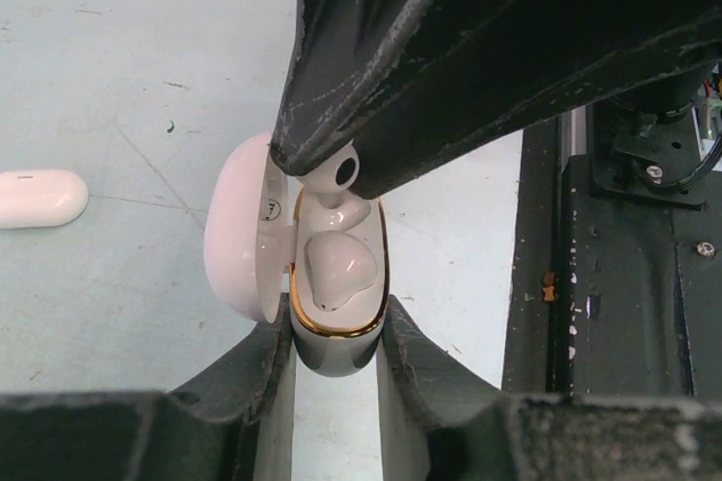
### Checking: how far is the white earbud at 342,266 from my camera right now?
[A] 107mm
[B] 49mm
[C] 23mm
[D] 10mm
A

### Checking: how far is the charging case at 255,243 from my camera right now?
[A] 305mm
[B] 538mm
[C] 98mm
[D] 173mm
C

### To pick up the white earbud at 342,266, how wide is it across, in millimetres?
15mm

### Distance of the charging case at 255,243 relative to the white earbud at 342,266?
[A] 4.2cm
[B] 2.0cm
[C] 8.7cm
B

